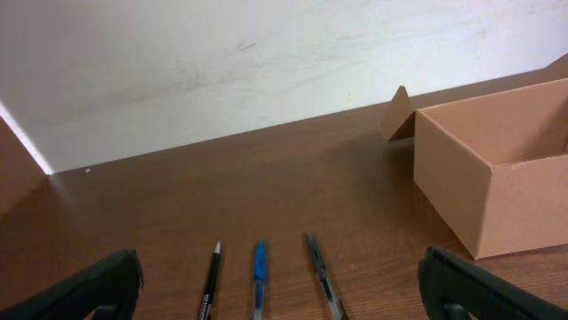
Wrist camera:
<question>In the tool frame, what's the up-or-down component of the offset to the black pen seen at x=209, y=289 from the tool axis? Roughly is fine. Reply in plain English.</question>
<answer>Target offset 7 inches down.</answer>
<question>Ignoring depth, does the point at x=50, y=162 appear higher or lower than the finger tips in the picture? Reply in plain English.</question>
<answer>The point at x=50, y=162 is higher in the picture.</answer>
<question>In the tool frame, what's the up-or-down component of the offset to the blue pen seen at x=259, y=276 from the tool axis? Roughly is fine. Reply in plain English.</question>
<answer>Target offset 6 inches down.</answer>
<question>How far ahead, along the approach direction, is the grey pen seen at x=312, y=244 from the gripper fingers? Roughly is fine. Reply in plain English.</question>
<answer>Around 7 inches forward.</answer>
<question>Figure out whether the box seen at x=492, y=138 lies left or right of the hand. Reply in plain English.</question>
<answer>Confirmed: right.</answer>
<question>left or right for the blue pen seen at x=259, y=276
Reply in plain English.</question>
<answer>Left!</answer>
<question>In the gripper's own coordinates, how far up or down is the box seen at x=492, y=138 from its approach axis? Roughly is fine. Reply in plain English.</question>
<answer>Move the gripper 2 inches down.</answer>
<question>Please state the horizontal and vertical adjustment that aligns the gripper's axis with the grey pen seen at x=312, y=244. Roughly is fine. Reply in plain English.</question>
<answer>Shift 1 inch right and 6 inches down.</answer>
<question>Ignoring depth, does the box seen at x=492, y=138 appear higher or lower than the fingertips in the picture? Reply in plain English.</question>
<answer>In the picture, the box seen at x=492, y=138 appears higher than the fingertips.</answer>
